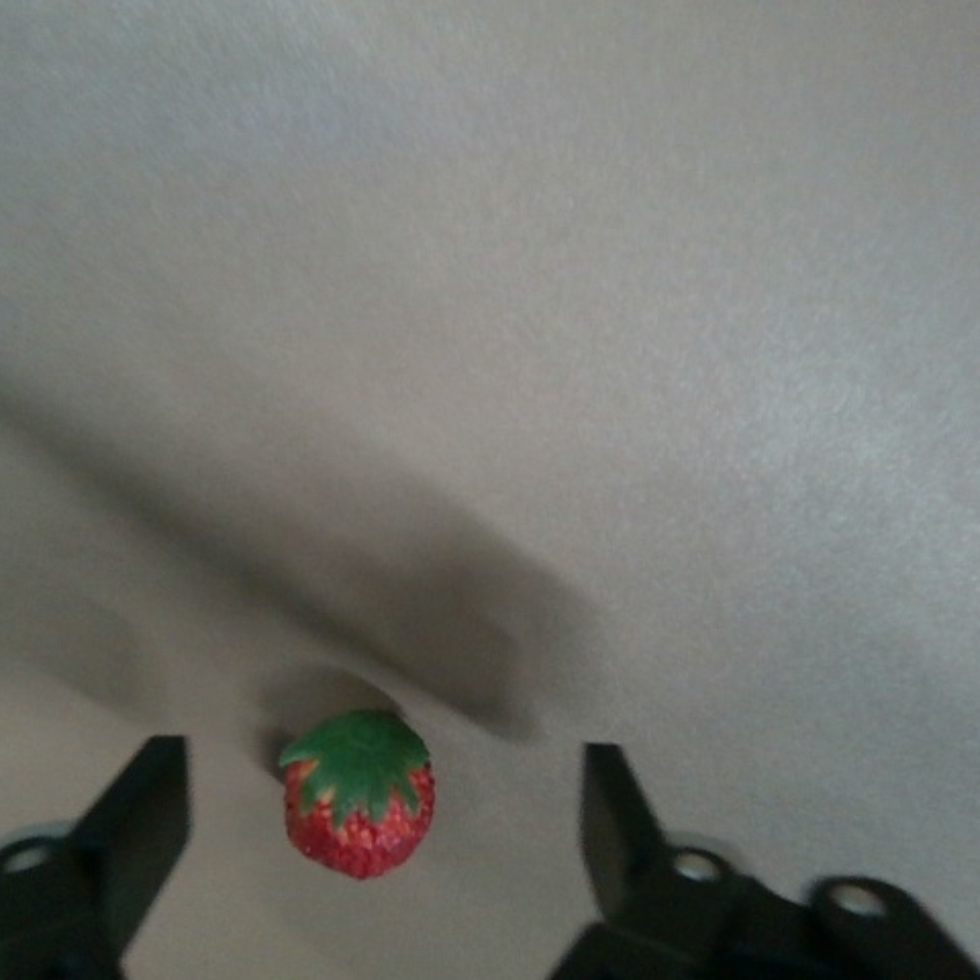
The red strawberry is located 0.6 inches from the end effector's fingertips.
